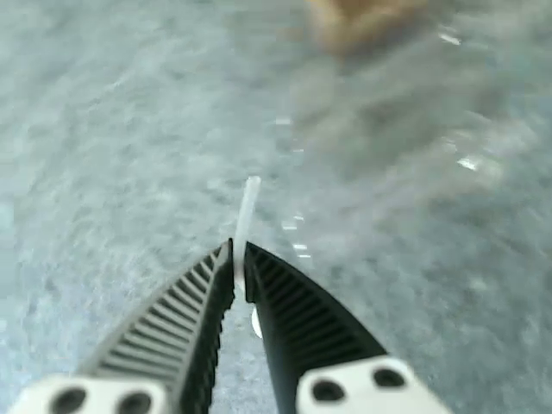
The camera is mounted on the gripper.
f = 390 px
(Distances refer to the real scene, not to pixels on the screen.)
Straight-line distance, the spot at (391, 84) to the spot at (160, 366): 15.0 centimetres.
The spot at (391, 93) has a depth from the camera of 17.7 centimetres.
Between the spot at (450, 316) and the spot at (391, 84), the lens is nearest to the spot at (391, 84).
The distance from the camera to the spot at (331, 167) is 18.8 centimetres.
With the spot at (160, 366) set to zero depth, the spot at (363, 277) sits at 11.9 centimetres.
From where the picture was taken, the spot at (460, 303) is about 20.0 centimetres away.
